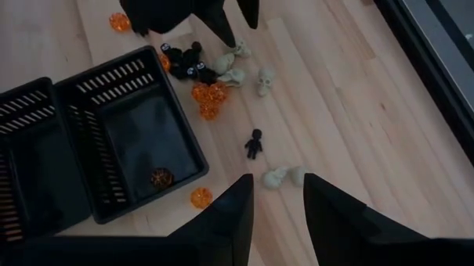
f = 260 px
<question>Which of right or left would make the claim 'the translucent orange bead-like pumpkin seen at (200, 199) isn't on the gripper's ___' a lie, judging by the camera view? Return JSON.</question>
<answer>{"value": "left"}</answer>
<question>If the translucent orange bead-like pumpkin slid a bit rightward in the camera's view, would the room between it and the gripper become larger or smaller? Return JSON.</question>
<answer>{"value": "smaller"}</answer>
